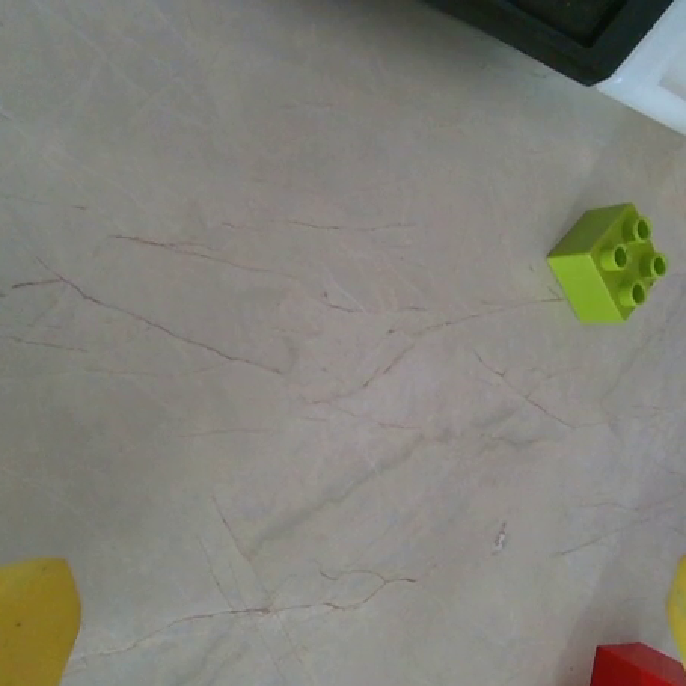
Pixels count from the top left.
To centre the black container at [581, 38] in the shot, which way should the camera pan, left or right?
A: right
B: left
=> A: right
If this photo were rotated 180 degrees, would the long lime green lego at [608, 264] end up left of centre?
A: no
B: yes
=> B: yes
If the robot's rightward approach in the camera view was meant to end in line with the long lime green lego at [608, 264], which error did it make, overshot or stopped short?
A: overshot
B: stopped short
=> B: stopped short
